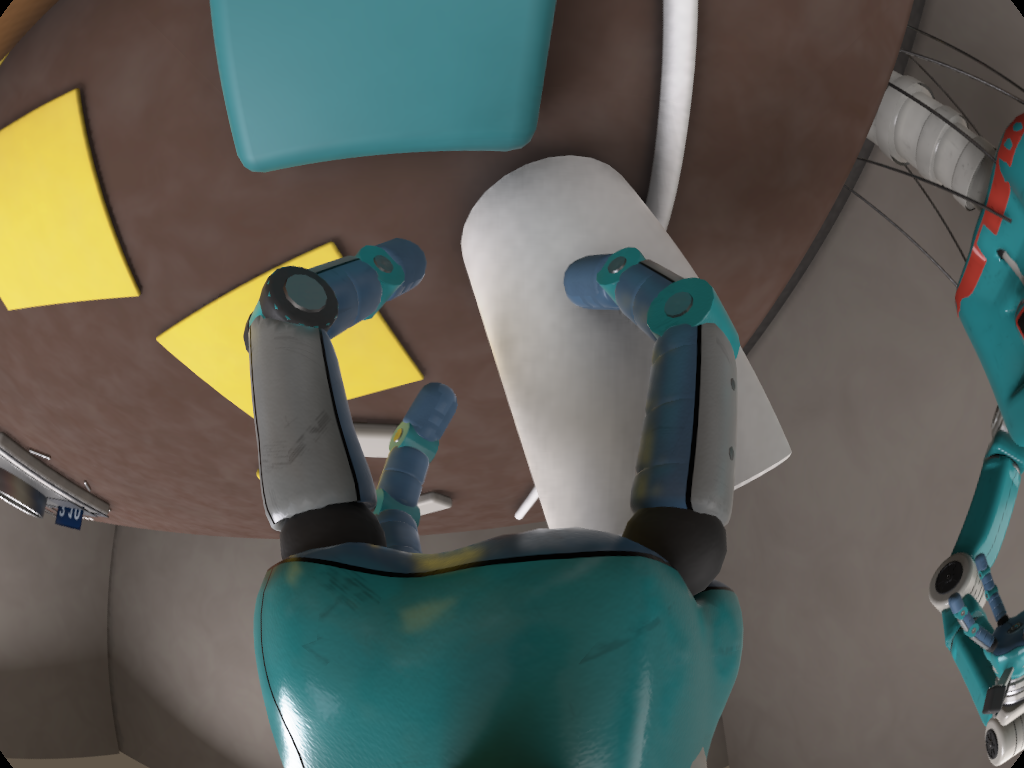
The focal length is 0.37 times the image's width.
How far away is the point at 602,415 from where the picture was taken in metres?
0.11

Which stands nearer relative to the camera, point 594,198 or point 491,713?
point 491,713

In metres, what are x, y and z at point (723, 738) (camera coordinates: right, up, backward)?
(1.568, -2.628, -1.607)

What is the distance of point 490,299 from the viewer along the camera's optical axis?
153mm

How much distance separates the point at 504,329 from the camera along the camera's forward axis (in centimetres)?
14.4

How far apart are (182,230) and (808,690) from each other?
2561 mm

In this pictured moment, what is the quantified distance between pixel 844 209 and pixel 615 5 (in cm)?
163.8

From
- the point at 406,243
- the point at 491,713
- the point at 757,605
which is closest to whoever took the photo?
the point at 491,713

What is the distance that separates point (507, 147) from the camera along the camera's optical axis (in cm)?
12.3

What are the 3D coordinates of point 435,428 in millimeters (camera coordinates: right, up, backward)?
(-27, -16, -133)

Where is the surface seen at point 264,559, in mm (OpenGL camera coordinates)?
(-1903, -1349, -2270)

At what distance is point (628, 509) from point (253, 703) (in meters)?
3.34

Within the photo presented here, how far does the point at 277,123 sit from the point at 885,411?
5.630 feet

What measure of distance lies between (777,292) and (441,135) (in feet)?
1.00

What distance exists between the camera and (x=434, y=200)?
178mm

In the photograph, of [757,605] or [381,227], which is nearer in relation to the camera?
[381,227]

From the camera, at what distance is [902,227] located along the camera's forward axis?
2.410ft

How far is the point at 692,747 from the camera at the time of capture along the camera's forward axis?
0.03 metres

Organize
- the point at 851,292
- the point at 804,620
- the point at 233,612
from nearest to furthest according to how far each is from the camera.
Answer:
the point at 851,292 → the point at 804,620 → the point at 233,612

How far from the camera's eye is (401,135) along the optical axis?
0.360 ft

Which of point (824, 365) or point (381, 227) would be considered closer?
point (381, 227)

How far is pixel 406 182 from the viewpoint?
16.6 cm

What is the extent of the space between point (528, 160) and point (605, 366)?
0.12 meters
